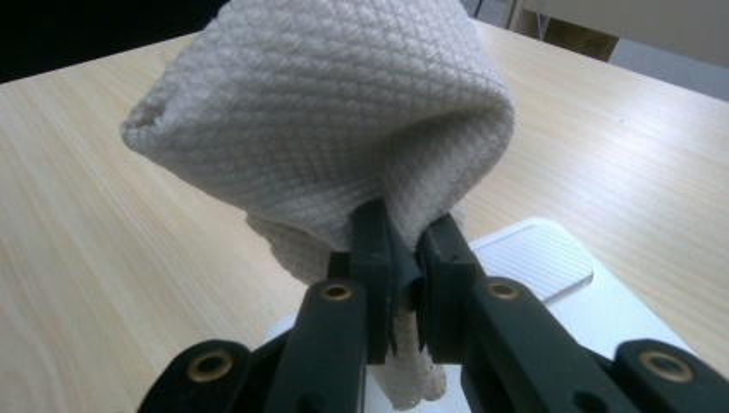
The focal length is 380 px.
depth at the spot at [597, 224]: 233 mm
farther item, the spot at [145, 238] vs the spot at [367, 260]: the spot at [145, 238]
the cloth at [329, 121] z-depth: 82 mm
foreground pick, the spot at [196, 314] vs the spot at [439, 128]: the spot at [439, 128]
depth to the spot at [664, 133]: 310 mm
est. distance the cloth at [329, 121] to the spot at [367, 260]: 31 mm
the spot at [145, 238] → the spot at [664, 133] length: 397 mm
